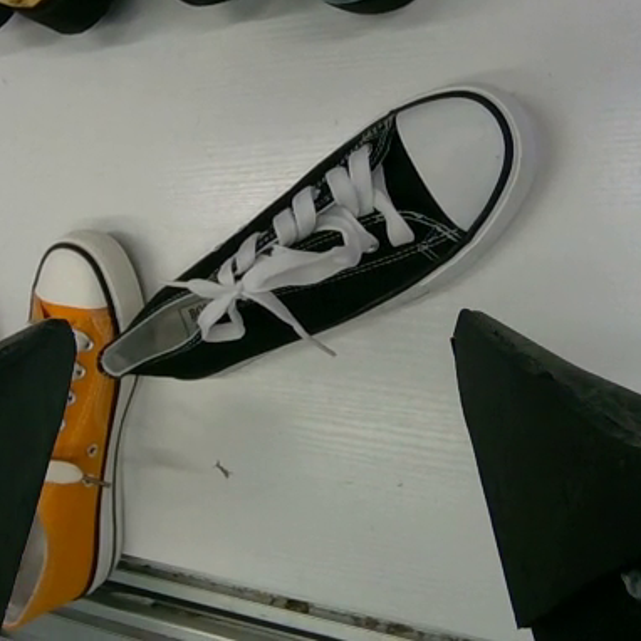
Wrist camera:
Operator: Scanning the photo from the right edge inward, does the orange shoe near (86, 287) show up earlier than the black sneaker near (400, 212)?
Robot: no
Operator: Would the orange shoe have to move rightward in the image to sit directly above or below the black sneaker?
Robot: yes
